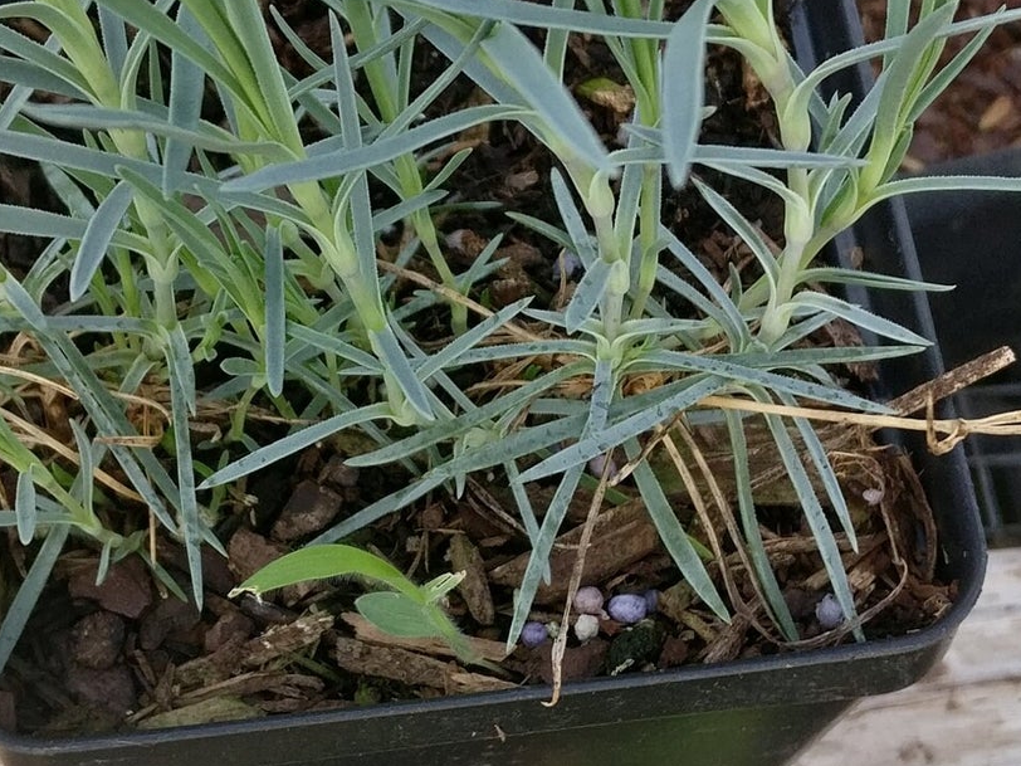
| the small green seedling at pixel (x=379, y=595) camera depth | 250 mm |
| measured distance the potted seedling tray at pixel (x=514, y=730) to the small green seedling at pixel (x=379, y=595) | 28 mm |
